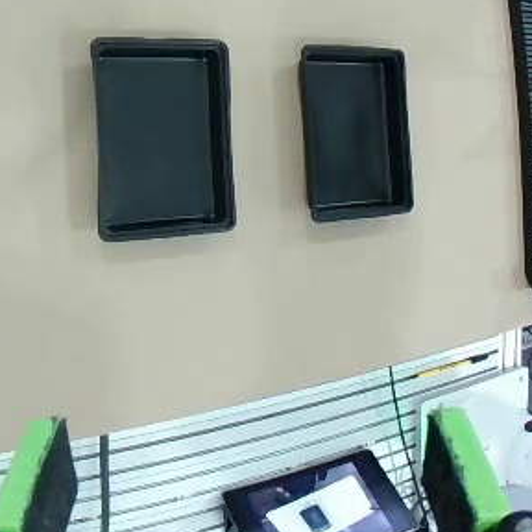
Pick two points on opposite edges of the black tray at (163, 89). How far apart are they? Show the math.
True size ≈ 12.9 cm
Edge pixels: (98, 140), (229, 135)
Size in the image = √((229 − 98)² + (140 − 135)²) = 131 px
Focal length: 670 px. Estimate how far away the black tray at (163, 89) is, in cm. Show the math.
Distance from the camera = focal length × true size / size in the image = 670 × 12.9 / 131 = 66.0 cm
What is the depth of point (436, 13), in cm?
79.1
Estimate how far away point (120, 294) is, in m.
0.648
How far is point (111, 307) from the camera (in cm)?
64.4
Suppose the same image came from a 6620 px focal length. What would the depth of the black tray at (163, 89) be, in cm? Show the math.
Distance from the camera = focal length × true size / size in the image = 6620 × 12.9 / 131 = 651.9 cm
